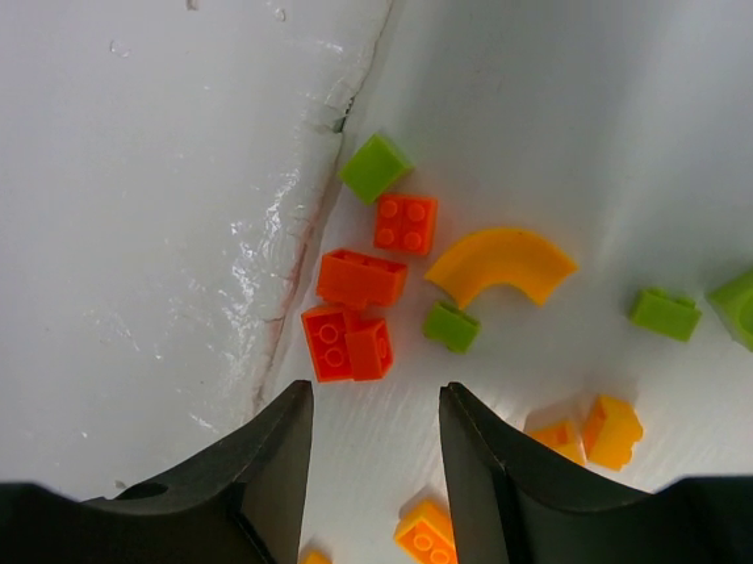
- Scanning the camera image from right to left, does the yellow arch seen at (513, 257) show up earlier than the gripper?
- yes
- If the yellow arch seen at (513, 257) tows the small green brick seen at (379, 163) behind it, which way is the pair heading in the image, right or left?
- right
